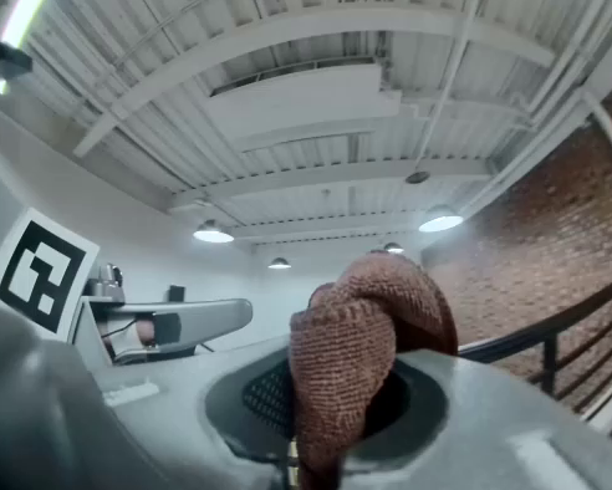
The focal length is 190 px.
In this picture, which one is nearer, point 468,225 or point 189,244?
point 468,225

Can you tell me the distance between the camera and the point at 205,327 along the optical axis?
0.568 feet

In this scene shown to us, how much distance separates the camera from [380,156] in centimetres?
233.5

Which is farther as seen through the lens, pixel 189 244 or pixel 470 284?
pixel 189 244

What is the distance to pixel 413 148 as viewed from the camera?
210.7 cm

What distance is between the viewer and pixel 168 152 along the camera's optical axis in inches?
89.17

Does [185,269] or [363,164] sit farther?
[185,269]

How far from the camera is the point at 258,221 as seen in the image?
4562 millimetres

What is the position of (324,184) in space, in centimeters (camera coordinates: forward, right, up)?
(253.9, 23.9, 83.9)

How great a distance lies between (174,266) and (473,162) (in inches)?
215.66

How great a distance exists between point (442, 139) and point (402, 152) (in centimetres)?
56.3

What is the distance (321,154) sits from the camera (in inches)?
94.67

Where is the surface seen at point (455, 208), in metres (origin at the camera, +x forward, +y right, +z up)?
(2.823, 2.766, 0.685)

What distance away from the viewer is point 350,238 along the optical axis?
5027 millimetres

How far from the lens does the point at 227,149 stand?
2309 millimetres

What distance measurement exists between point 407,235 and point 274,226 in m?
3.57

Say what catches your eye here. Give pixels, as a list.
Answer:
- cloth [348, 348]

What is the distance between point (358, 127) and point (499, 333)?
3434mm
